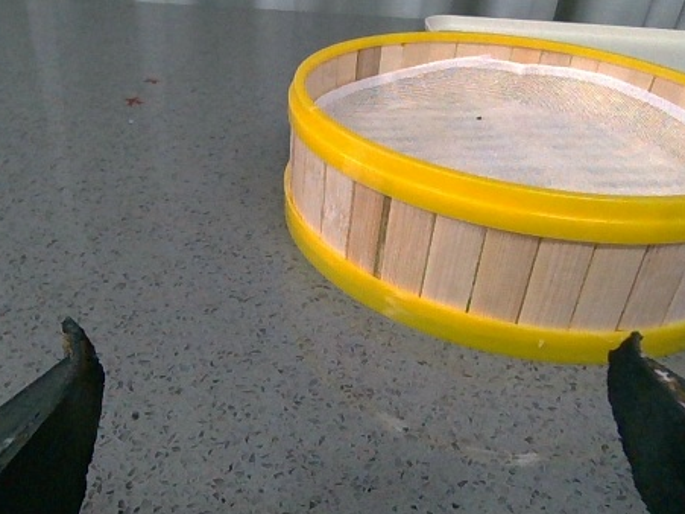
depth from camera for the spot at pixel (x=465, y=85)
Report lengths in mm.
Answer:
around 380 millimeters
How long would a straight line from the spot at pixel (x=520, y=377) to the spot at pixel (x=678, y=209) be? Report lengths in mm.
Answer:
around 76 millimeters
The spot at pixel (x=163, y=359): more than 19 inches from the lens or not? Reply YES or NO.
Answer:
NO
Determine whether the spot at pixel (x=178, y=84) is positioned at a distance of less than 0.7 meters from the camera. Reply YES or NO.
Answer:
YES
